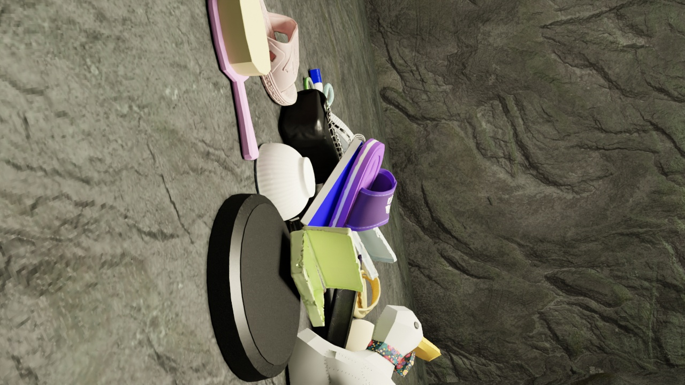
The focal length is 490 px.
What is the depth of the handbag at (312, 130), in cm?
87.9
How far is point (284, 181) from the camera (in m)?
0.689
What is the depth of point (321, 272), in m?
0.657
